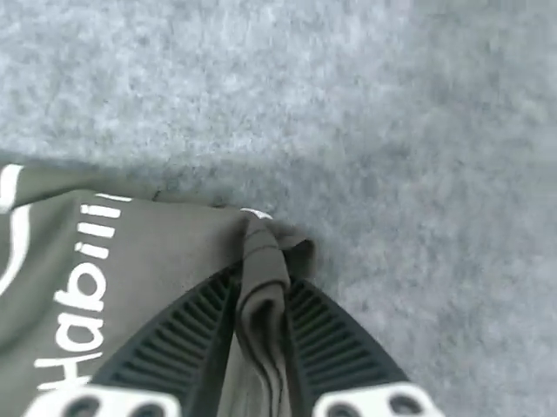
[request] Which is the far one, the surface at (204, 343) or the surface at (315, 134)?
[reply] The surface at (315, 134)
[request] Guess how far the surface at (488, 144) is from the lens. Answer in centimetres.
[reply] 14.6cm
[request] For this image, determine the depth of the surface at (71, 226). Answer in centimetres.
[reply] 13.3cm
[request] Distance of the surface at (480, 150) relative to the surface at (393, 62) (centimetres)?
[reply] 4.6cm
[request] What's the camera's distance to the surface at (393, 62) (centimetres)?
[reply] 14.0cm
